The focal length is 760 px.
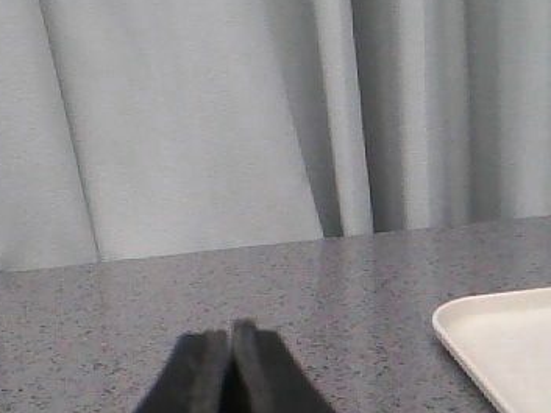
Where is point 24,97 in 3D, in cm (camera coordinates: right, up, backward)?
(-19.7, 8.6, -59.0)

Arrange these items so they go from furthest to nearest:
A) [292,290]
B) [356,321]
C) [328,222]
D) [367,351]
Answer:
1. [328,222]
2. [292,290]
3. [356,321]
4. [367,351]

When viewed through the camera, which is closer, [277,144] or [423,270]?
[423,270]

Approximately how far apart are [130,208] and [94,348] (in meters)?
0.195

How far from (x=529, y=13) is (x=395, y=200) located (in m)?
0.186

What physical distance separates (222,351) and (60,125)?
0.528 m

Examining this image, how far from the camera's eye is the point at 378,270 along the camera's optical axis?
1.836 feet

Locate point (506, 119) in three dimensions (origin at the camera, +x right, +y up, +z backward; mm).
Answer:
(196, 74, -668)

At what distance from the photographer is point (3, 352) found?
0.466 metres

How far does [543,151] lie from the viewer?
66.2cm

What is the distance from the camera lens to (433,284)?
0.523 meters

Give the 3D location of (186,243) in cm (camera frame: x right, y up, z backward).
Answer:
(-7.6, -3.2, -64.5)

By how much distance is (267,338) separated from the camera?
11.6 cm

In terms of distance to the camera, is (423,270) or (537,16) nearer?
(423,270)

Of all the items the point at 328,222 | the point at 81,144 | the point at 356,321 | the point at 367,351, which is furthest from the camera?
the point at 328,222

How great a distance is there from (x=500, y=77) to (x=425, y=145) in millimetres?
87

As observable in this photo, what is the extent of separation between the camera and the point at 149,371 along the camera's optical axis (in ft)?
1.386

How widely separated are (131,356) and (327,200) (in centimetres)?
27.2

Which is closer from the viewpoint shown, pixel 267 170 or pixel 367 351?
pixel 367 351

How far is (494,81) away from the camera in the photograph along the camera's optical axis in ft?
2.191

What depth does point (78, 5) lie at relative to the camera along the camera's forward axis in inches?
23.72

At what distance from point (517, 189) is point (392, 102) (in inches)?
5.21

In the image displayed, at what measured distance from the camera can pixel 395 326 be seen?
45.7cm
